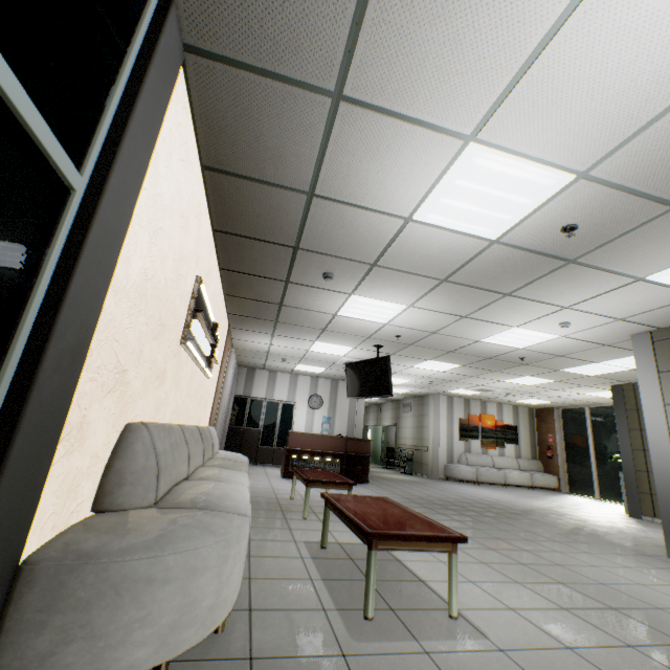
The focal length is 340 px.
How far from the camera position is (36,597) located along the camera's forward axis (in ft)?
4.00

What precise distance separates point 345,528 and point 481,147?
179 inches

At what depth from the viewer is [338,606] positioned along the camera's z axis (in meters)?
2.36

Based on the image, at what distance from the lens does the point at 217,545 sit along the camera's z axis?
170 centimetres

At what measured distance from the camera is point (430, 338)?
274 inches

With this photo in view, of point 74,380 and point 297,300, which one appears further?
point 297,300

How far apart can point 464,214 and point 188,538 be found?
3.30 metres

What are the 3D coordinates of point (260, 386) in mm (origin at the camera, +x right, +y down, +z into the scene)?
(-2751, 1905, 12312)

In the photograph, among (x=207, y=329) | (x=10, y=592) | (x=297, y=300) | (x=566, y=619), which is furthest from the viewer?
(x=297, y=300)

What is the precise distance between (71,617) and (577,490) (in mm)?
16007

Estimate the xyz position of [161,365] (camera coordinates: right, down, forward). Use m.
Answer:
(-1.47, 0.26, 2.84)

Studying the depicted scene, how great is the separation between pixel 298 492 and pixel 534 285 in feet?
18.6

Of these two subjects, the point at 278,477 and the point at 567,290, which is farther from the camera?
the point at 278,477

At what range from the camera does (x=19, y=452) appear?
3.86 ft

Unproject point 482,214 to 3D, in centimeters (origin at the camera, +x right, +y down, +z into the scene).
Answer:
(140, -115, 318)

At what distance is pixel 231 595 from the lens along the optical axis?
180cm

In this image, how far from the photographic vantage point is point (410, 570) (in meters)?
3.21

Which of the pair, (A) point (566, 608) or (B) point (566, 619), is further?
(A) point (566, 608)

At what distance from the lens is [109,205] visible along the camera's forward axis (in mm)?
1497

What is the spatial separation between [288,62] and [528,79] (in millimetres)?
1452

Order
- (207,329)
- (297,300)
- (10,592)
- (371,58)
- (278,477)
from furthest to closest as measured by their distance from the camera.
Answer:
1. (278,477)
2. (297,300)
3. (207,329)
4. (371,58)
5. (10,592)

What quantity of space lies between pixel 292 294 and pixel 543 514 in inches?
284

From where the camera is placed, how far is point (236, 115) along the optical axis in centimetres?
244
